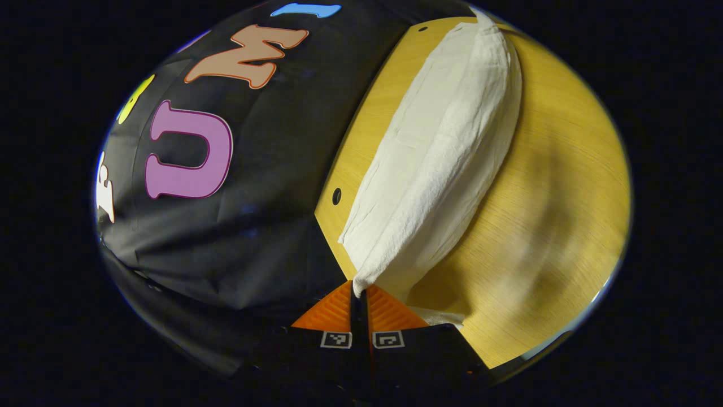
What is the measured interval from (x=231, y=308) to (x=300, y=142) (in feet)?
2.347

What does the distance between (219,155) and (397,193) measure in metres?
0.463

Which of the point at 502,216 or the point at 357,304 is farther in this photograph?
the point at 502,216

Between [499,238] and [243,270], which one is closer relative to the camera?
[499,238]

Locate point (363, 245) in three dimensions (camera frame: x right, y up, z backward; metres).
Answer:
(0.005, -0.089, -0.372)

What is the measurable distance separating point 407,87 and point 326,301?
1.630 ft

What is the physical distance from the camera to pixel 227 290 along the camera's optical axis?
0.446 meters

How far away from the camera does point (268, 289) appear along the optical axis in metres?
0.542

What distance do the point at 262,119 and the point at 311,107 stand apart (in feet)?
0.494

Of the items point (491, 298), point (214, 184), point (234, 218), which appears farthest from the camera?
point (234, 218)

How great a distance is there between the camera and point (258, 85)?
31.9 centimetres

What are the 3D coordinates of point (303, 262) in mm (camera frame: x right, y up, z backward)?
(-216, -233, -625)

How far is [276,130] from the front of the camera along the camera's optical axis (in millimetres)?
425

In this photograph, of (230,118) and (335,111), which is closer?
(230,118)

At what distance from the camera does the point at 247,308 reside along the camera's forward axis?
48.2 centimetres

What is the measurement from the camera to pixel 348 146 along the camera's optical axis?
533 mm

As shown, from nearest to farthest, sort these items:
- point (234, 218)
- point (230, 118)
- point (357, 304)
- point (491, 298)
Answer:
point (357, 304), point (491, 298), point (230, 118), point (234, 218)

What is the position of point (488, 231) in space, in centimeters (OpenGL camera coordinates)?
(14.6, -3.1, -16.9)

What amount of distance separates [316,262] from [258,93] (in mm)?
673

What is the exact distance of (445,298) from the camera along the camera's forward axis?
0.192 m

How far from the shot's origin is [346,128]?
0.548 meters

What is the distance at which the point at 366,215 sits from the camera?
381mm

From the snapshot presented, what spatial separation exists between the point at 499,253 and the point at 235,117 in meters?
0.615
